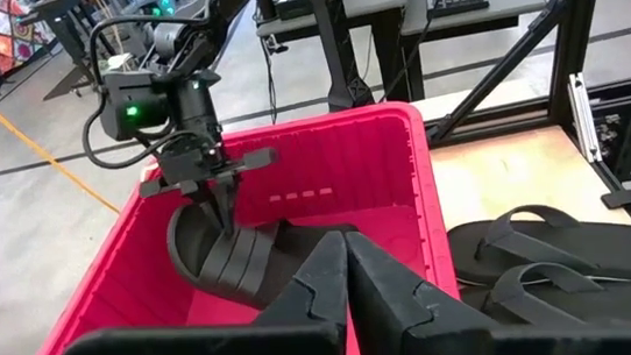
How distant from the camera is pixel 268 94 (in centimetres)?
307.6

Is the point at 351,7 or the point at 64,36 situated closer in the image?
the point at 351,7

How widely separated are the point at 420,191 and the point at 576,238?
0.890 feet

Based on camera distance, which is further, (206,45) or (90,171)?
(90,171)

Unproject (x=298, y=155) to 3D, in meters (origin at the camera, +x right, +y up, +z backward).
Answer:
(-0.029, 0.037, -0.628)

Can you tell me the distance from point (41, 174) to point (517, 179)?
3.654 meters

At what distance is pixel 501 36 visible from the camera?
272.1 cm

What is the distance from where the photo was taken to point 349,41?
65.4 cm

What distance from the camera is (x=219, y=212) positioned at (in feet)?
1.636

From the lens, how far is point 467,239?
572 mm

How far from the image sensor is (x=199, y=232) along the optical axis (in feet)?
1.679

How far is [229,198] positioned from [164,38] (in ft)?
0.686

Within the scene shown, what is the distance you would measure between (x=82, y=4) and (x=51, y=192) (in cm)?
235.6

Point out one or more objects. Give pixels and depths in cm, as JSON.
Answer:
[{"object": "slide", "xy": [224, 261], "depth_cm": 49.9}]

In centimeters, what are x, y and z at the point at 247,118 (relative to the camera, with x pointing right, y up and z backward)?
(-52.6, 45.6, -289.4)

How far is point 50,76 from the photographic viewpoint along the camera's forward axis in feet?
16.539

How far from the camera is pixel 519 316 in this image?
0.450 meters

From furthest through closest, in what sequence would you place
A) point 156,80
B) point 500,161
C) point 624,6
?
point 624,6 → point 500,161 → point 156,80
